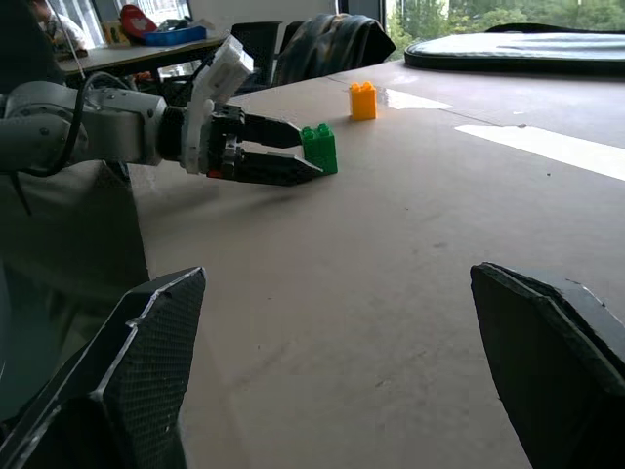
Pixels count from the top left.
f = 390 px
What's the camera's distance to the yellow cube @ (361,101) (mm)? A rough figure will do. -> 499 millimetres
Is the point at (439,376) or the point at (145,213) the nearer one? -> the point at (439,376)
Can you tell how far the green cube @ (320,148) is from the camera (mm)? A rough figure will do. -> 361 millimetres
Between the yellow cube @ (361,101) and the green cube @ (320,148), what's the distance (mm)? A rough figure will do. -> 176 millimetres
